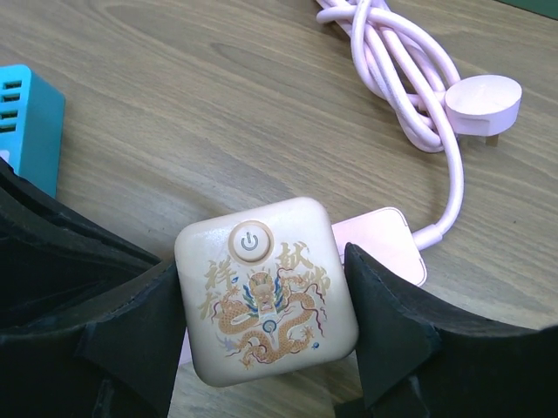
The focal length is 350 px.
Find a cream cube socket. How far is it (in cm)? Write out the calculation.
Position in the image: (268, 305)
Endpoints: (242, 212), (282, 373)
Apparent span = √((282 − 242)² + (373 − 212)²) = 166 px
True span ≈ 5.7 cm
Distance = focal length × true span / apparent span = 350 × 5.7 / 166 = 12.0 cm
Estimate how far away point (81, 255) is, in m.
0.123
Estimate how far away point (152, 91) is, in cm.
26.4
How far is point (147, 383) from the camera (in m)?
0.098
